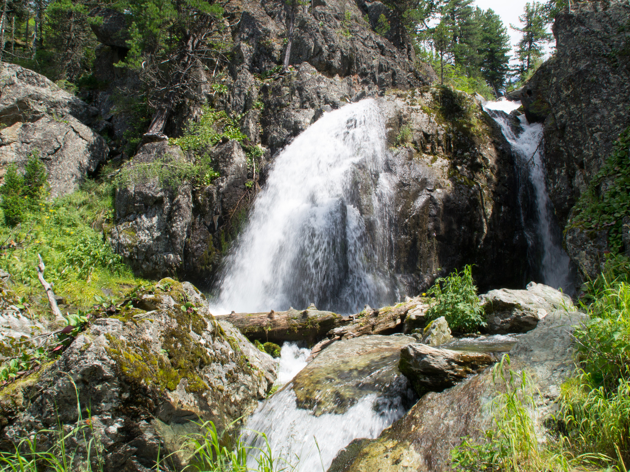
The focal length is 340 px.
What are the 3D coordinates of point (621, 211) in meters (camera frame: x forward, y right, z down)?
(6.11, 5.47, -0.44)

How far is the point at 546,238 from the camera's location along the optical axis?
1013 centimetres

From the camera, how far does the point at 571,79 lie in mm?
8403

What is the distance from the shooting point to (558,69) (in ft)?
29.1

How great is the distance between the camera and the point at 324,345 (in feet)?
20.3

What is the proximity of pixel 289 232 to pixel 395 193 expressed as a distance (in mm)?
3226

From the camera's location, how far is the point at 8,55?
60.4 ft

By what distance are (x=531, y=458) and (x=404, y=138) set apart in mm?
9401

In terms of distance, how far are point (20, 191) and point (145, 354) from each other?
11159mm

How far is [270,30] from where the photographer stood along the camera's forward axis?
16.4 m

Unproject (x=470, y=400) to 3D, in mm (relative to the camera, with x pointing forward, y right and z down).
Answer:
(2872, 1312, 1393)

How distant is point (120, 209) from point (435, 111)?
10871 mm

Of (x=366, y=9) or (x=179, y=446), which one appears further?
(x=366, y=9)

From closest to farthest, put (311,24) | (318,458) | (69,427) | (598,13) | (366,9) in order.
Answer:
(69,427) < (318,458) < (598,13) < (311,24) < (366,9)

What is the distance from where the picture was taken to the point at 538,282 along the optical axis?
32.7 feet

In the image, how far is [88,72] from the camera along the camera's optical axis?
745 inches

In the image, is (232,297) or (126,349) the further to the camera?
(232,297)

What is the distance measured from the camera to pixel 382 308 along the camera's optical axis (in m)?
6.70

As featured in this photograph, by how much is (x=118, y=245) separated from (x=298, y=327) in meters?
7.26

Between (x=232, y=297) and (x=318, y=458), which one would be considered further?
(x=232, y=297)

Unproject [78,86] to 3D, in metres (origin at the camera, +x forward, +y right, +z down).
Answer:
(17.86, -12.58, -7.95)

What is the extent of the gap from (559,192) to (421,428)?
8.54 m

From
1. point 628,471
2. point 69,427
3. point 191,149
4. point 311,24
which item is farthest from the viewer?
point 311,24
